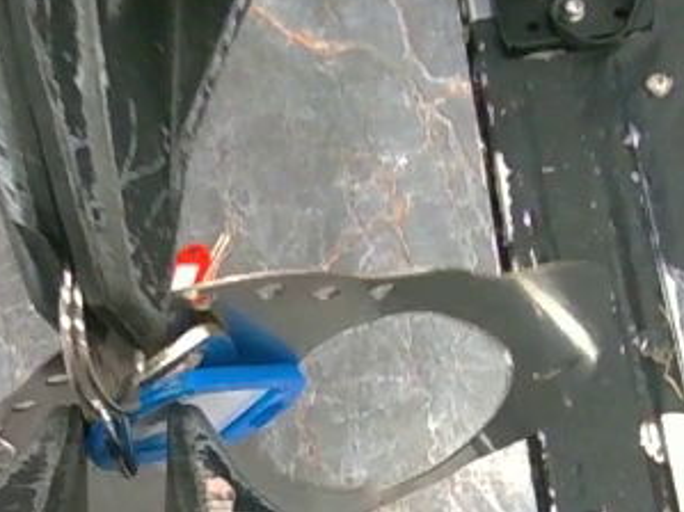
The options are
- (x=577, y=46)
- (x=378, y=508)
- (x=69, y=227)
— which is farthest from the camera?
(x=577, y=46)

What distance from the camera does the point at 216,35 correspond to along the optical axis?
5.42 inches

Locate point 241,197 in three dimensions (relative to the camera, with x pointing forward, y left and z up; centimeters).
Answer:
(49.5, 5.2, 2.9)

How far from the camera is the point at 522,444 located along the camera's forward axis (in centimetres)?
43.4

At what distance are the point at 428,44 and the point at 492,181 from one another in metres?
0.082

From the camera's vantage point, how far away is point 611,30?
0.507 meters

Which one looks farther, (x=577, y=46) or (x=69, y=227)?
(x=577, y=46)

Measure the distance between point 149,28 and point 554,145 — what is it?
0.386 m

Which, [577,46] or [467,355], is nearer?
[467,355]

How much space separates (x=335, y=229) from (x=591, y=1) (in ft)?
0.542

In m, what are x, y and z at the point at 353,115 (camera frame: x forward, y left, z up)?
(0.510, -0.003, 0.070)

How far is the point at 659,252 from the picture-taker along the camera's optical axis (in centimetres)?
46.4

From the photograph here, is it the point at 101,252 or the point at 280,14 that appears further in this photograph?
the point at 280,14

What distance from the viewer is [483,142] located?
50.3 cm

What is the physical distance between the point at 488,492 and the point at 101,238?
1.131 ft

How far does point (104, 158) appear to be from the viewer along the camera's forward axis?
10.7 cm

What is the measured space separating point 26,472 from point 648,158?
0.416 meters

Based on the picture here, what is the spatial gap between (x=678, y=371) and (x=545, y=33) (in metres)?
0.174

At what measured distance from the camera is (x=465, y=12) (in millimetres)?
537

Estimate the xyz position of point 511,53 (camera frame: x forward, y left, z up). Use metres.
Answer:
(0.513, -0.078, 0.098)

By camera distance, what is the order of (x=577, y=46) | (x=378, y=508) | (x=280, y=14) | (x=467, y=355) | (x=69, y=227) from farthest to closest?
(x=280, y=14), (x=577, y=46), (x=467, y=355), (x=378, y=508), (x=69, y=227)

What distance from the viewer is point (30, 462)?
11.3cm

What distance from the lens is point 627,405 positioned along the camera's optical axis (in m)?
0.438
